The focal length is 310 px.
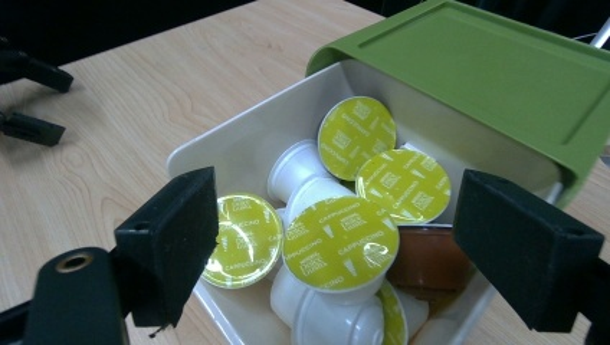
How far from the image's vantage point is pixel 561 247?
0.203ft

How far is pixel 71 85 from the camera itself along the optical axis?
1.222 ft

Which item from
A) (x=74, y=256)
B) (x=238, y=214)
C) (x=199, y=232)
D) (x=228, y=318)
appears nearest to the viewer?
(x=74, y=256)

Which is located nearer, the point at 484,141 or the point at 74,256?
the point at 74,256

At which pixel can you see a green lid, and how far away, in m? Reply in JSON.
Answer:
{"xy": [495, 68], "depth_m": 0.179}

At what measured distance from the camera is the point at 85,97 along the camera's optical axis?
359mm

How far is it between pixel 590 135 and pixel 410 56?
0.312 ft

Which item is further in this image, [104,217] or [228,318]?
[104,217]

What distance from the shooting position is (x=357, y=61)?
0.18 m

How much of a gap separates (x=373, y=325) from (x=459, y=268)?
4.9 cm

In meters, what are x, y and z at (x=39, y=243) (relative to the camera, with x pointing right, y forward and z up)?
(-0.203, 0.238, -0.054)

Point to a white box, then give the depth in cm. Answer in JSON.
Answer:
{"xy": [238, 140], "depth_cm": 17.3}

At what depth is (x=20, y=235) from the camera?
0.24m

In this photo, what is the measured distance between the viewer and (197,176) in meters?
0.09

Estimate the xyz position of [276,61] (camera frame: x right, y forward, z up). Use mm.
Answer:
(-36, 415, 149)

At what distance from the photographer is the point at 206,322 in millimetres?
203

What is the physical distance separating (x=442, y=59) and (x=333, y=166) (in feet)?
0.30

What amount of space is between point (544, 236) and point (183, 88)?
0.38m

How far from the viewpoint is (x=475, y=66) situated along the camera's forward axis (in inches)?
7.05
